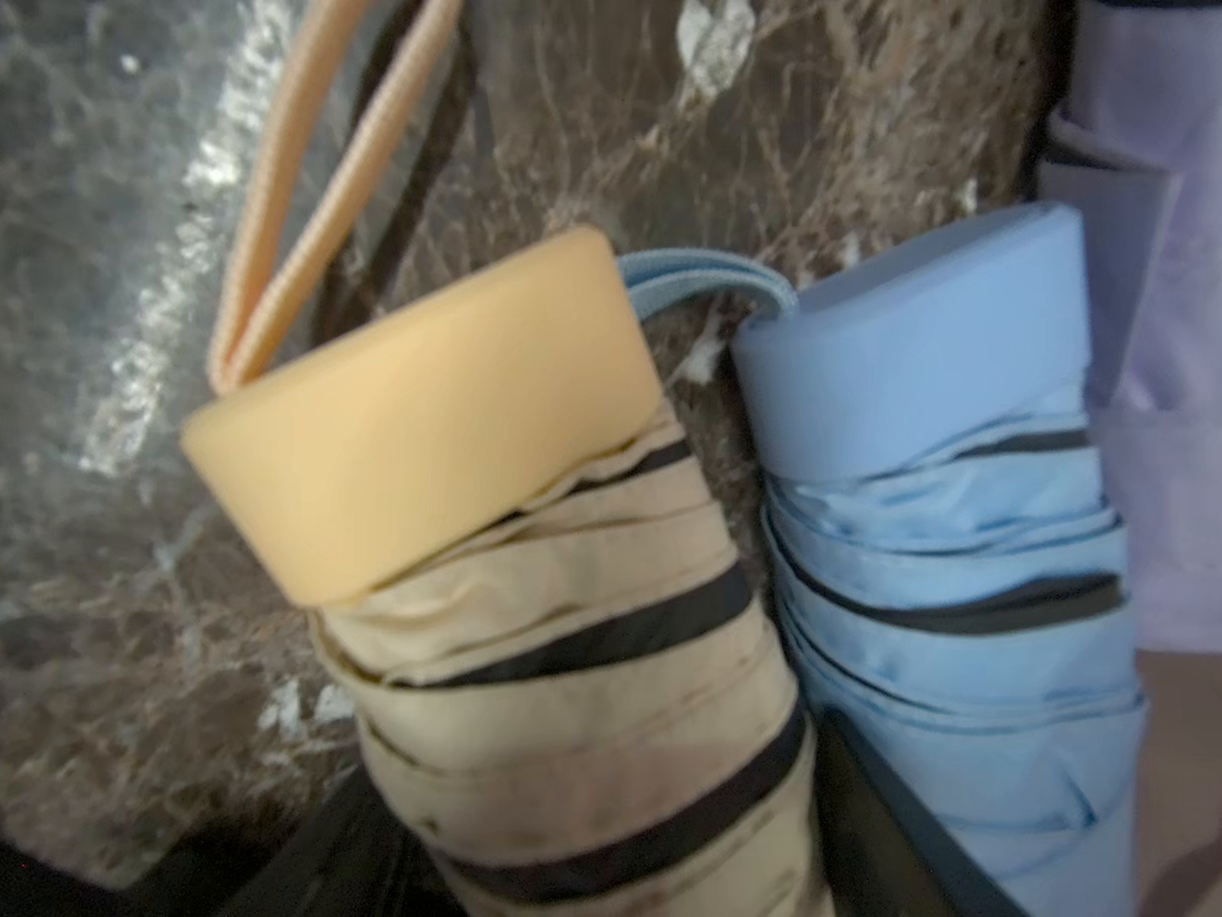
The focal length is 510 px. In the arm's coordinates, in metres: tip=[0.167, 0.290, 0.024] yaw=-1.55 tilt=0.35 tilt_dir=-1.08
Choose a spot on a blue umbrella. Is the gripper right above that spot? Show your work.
Blue umbrella: at (957, 556)
Going straight down, the gripper lands at: (593, 699)
Error right in the image ≈ 0.047 m
Error up in the image ≈ 0.041 m
Image right, in the arm's axes = (cos(yaw), sin(yaw)) = (cos(-1.55), sin(-1.55)) = (0.021, -1.000)
Image up, in the arm's axes = (-sin(yaw), cos(yaw)) = (1.000, 0.021)
Move = error right * image right + error up * image up = 0.047 * (0.021, -1.000) + 0.041 * (1.000, 0.021) = (0.042, -0.046) m
Goal = tip + move = (0.167, 0.290) + (0.042, -0.046) = (0.209, 0.244) m
Distance to move = sqrt(0.042^2 + (-0.046)^2) = 0.062 m
Lined up (within 0.02 m)? 0.062 >= 0.02, so no
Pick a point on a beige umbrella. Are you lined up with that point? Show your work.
Beige umbrella: at (560, 675)
Going straight down, the gripper lands at: (593, 699)
Error right in the image ≈ -0.016 m
Error up in the image ≈ 0.039 m
Image right, in the arm's axes = (cos(yaw), sin(yaw)) = (cos(-1.55), sin(-1.55)) = (0.021, -1.000)
Image up, in the arm's axes = (-sin(yaw), cos(yaw)) = (1.000, 0.021)
Move = error right * image right + error up * image up = -0.016 * (0.021, -1.000) + 0.039 * (1.000, 0.021) = (0.039, 0.017) m
Goal = tip + move = (0.167, 0.290) + (0.039, 0.017) = (0.206, 0.307) m
Distance to move = sqrt(0.039^2 + 0.017^2) = 0.043 m
Lined up (within 0.02 m)? 0.043 >= 0.02, so no
